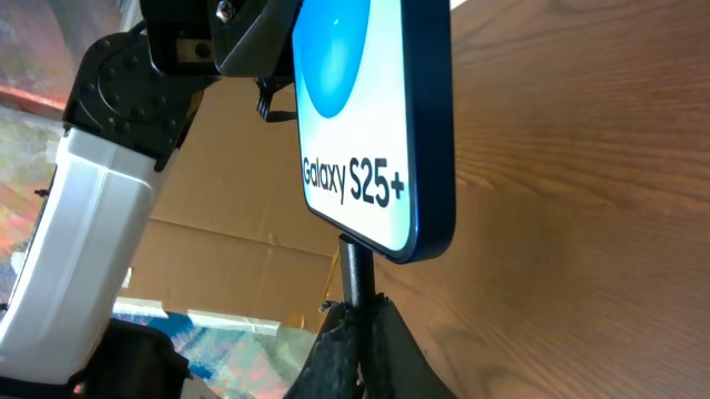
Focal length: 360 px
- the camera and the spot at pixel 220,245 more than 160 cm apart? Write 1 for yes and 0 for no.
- 0
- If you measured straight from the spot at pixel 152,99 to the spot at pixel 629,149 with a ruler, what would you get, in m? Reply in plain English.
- The spot at pixel 152,99 and the spot at pixel 629,149 sit about 0.384 m from each other.
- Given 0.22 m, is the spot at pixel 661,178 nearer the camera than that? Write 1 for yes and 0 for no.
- 0
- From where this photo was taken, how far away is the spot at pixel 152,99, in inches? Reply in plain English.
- The camera sees the spot at pixel 152,99 at a depth of 7.9 in.
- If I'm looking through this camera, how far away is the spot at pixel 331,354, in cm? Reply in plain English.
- In this image, the depth of the spot at pixel 331,354 is roughly 6.6 cm.
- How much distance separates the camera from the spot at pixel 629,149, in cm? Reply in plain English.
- In this image, the depth of the spot at pixel 629,149 is roughly 32.3 cm.
